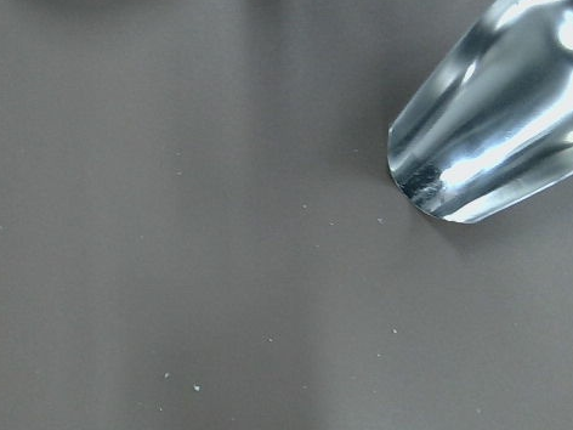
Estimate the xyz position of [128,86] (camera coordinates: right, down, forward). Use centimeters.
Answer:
(-9.7, -7.8, 34.1)

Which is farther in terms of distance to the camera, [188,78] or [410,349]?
[188,78]

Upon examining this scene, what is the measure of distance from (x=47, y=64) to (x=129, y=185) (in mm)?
94

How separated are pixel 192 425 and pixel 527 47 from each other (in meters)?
0.28

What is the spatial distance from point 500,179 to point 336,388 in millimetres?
146

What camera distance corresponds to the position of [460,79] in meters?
0.31

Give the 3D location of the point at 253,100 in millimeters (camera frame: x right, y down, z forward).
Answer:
(-20, -68, 334)

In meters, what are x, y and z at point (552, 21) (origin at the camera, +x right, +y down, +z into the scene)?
(0.137, -0.100, 0.296)

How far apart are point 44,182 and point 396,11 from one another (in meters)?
0.23

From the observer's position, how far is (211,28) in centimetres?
34.0

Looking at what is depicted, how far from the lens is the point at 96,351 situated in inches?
12.97

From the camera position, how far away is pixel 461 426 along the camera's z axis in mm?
311

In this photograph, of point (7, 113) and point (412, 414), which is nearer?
point (412, 414)

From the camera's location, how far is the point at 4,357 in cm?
33.4

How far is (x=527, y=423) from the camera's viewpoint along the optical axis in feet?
1.01

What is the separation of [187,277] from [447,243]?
0.493ft

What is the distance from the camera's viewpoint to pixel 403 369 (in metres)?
0.32

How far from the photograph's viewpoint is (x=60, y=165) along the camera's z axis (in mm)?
340

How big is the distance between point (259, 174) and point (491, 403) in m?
0.18

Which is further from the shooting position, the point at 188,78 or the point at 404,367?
the point at 188,78

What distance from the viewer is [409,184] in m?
0.32
